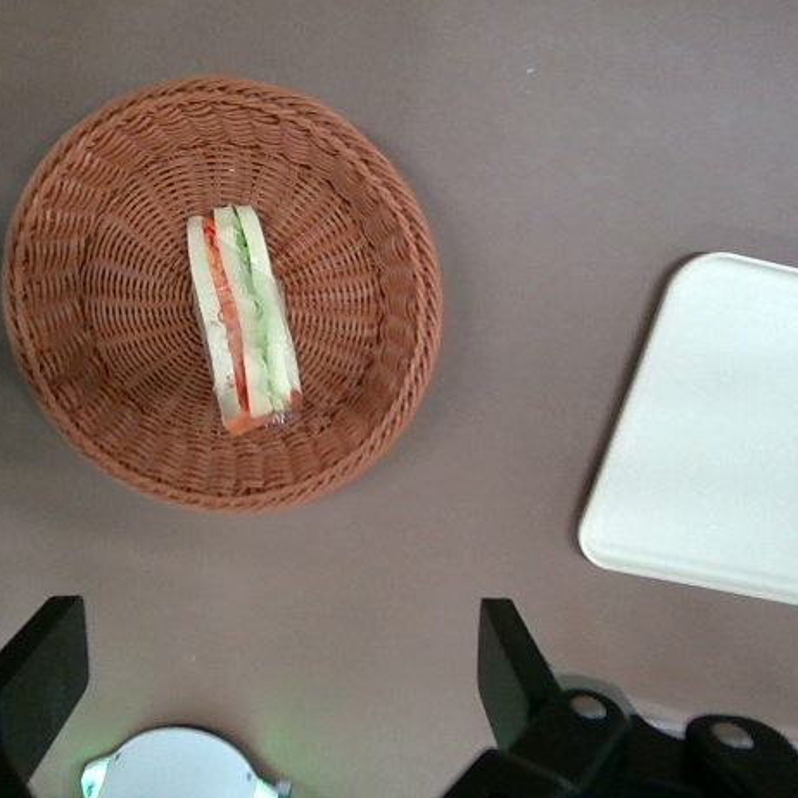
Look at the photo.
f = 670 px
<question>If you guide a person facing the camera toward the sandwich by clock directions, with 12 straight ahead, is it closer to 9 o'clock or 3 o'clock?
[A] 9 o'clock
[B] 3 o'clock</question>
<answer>[B] 3 o'clock</answer>
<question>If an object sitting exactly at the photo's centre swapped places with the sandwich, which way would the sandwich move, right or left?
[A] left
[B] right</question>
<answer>[B] right</answer>
